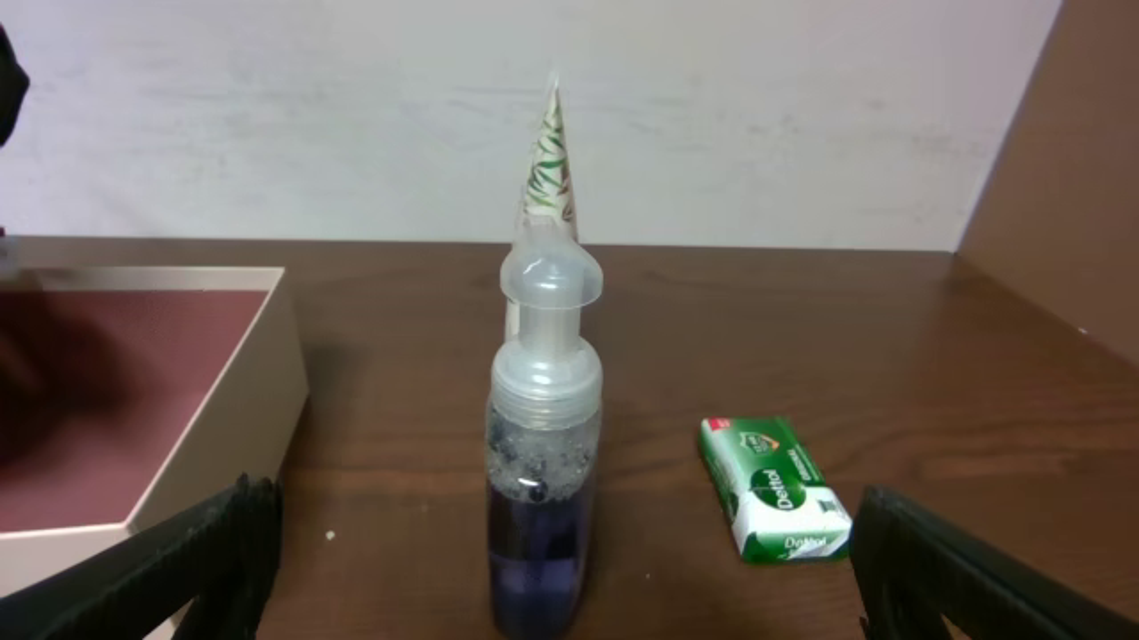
Need to know how long the green soap pack is before moving on. In cm, please. No need to be exact. Answer in JSON. Answer: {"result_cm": 8}
need width of the green soap pack
In cm, please. No need to be exact. Answer in JSON. Answer: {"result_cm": 5}
